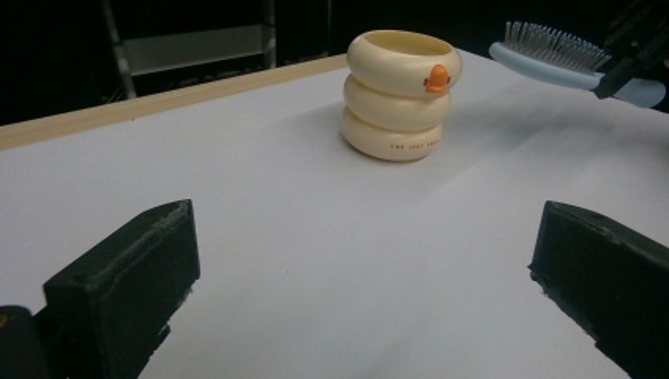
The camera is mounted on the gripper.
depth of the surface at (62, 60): 1120 millimeters
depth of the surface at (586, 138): 418 millimeters
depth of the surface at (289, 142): 343 millimeters
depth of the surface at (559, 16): 1027 millimeters
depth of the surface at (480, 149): 370 millimeters
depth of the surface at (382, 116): 298 millimeters
